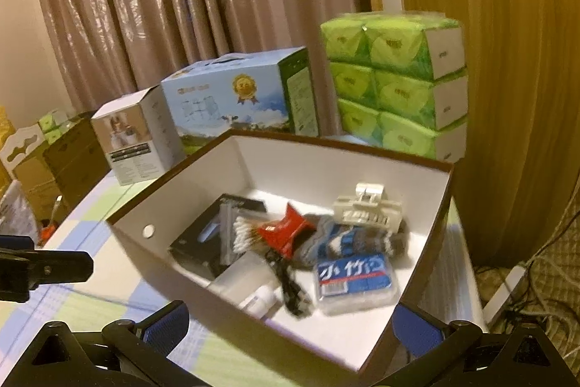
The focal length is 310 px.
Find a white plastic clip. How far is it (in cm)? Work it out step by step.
Position in the image: (367, 208)
Endpoints: (336, 199), (401, 211)
Span in the image = √((401 − 336)² + (211 − 199)²) = 66 px
Real span ≈ 8.7 cm
Distance = focal length × real span ÷ span in the image = 310 × 8.7 ÷ 66 = 40.9 cm
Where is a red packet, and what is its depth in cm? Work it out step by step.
Position in the image: (279, 236)
Endpoints: (271, 247), (300, 214)
Span in the image = √((300 − 271)² + (247 − 214)²) = 44 px
Real span ≈ 5.4 cm
Distance = focal length × real span ÷ span in the image = 310 × 5.4 ÷ 44 = 38.0 cm
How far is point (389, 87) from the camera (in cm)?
45.9
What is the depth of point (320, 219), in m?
0.415
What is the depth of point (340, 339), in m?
0.306
